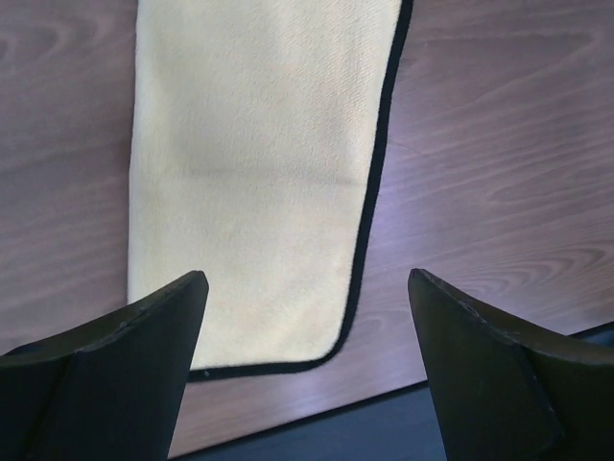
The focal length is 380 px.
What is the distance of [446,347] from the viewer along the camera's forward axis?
4.25 inches

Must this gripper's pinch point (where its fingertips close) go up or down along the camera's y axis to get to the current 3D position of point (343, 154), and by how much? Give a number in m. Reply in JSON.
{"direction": "up", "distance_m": 0.066}

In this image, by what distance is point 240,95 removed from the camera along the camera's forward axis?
0.746ft

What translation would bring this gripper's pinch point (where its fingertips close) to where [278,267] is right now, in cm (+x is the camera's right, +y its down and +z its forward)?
(-2.0, 1.0, 11.3)

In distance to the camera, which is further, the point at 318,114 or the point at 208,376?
the point at 208,376

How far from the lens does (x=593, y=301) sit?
1.045 ft

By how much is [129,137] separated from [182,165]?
0.111ft

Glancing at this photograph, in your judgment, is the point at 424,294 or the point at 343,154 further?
the point at 343,154

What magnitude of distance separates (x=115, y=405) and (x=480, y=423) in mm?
83

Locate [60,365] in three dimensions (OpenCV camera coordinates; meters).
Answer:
(-0.042, 0.023, 0.063)

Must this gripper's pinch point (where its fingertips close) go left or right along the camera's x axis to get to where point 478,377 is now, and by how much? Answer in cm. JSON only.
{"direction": "right", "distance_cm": 4.2}

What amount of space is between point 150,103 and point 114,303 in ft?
0.439

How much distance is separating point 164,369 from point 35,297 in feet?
0.629

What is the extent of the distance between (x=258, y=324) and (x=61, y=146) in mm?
169

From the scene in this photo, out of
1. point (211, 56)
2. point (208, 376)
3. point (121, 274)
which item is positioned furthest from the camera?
point (208, 376)

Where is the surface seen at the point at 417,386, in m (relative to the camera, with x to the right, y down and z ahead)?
(0.091, 0.133, 0.309)

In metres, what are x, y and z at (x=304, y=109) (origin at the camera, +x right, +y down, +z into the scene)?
(-0.003, -0.075, 0.235)

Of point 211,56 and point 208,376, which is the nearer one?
point 211,56

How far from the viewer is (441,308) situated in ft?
0.367

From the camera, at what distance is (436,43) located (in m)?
0.237

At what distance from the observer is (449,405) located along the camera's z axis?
0.349ft

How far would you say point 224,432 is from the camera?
0.961 ft

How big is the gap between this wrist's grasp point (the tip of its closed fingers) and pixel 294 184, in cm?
10.9

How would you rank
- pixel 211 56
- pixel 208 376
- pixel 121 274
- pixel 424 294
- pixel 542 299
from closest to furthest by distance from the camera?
pixel 424 294, pixel 211 56, pixel 121 274, pixel 208 376, pixel 542 299

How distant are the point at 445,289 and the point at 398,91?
0.167 meters

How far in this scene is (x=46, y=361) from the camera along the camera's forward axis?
6.0 cm

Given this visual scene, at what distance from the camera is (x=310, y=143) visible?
242mm
